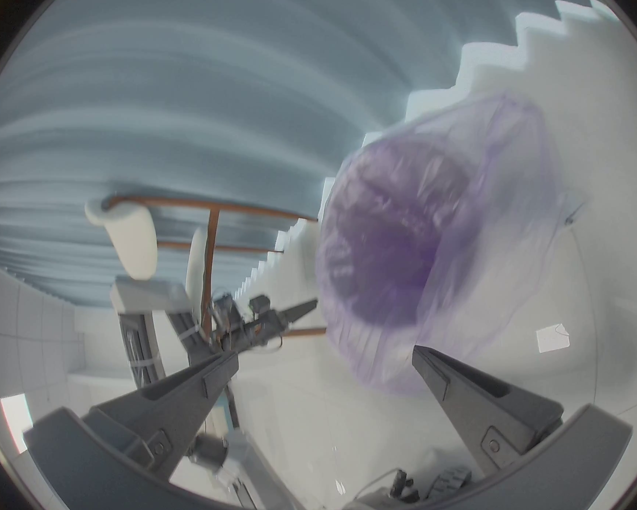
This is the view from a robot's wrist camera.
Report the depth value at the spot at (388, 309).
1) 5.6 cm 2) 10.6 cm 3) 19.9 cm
3
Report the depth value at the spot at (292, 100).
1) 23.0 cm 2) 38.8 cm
2
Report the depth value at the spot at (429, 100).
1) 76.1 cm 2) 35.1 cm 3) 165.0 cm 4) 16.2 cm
2
